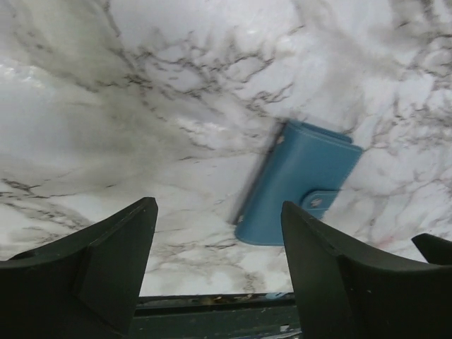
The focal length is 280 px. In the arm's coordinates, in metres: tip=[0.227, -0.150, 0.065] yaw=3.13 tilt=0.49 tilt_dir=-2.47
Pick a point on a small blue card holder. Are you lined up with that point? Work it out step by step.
Small blue card holder: at (313, 159)
Going straight down, the gripper lands at: (189, 161)
Offset right in the picture ≈ 0.088 m
Offset up in the picture ≈ -0.006 m
Picture right, in the arm's axes = (cos(yaw), sin(yaw)) = (cos(3.13), sin(3.13)) = (-1.000, 0.012)
Picture up, in the arm's axes = (-sin(yaw), cos(yaw)) = (-0.012, -1.000)
Move = offset right × picture right + offset up × picture up = 0.088 × (-1.000, 0.012) + (-0.006) × (-0.012, -1.000) = (-0.088, 0.007) m
Goal = tip + move = (0.227, -0.150) + (-0.088, 0.007) = (0.139, -0.143) m
Distance to move = √((-0.088)² + 0.007²) = 0.088 m
Lined up (within 0.02 m)? 0.088 ≥ 0.02, so no
